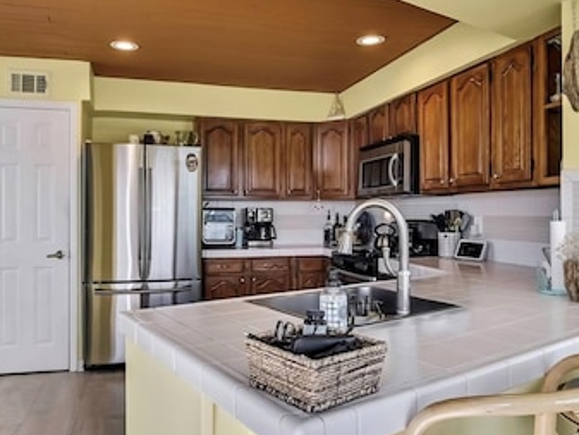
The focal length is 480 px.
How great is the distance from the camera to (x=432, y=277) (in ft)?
8.44

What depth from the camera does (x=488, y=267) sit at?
9.91ft

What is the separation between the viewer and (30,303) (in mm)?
3647

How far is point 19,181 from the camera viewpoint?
11.9ft

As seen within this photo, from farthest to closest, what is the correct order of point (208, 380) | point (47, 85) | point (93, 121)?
point (93, 121), point (47, 85), point (208, 380)

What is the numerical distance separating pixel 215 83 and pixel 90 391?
271 centimetres

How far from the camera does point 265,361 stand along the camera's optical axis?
2.99 ft

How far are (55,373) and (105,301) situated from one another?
671mm

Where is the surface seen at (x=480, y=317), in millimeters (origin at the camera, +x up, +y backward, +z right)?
(-321, -1593, 613)

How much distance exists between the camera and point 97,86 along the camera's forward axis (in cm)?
404

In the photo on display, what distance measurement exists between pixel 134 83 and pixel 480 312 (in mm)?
3519

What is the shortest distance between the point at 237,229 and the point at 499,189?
2.56 meters

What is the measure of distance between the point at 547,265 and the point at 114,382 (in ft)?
9.78

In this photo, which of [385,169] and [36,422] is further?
[385,169]

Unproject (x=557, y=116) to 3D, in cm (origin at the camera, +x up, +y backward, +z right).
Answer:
(51, -244, 133)

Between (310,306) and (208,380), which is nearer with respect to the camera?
(208,380)

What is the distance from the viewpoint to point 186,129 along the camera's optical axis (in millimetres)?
4629

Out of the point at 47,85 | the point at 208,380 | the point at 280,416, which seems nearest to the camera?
the point at 280,416

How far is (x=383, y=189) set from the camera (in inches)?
151

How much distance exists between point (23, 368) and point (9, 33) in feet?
8.11

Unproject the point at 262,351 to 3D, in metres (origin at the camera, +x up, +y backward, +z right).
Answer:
(-0.25, -0.91, -0.05)

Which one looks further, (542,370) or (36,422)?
(36,422)

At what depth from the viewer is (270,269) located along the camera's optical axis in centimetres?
429
